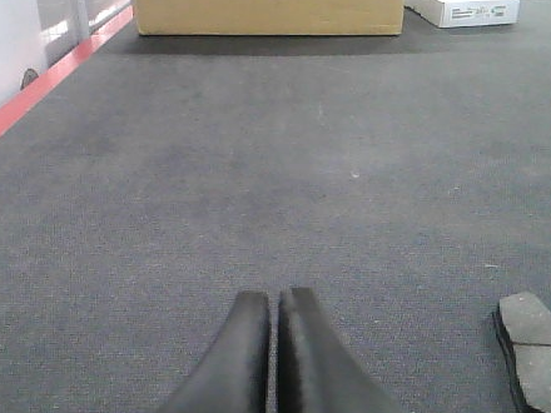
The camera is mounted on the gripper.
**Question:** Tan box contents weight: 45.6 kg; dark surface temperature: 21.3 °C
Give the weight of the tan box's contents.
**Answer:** The contents of the tan box weigh 45.6 kg.

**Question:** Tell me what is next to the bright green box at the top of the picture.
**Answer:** The box at the top is tan rather than bright green, and a white box-like object is to its right.

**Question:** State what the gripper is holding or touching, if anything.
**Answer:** The gripper doesn't appear to be holding anything.

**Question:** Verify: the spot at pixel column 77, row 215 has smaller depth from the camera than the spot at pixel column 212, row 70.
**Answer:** Yes

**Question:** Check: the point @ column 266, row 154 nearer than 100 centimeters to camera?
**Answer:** Yes

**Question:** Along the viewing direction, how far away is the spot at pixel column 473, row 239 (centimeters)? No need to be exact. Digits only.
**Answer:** 46

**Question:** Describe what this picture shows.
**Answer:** A wide, dark grey surface has a tan box and a white object at its far edge, a red strip at the upper left, a grey object at the lower right, and dark gripper fingers at the bottom.

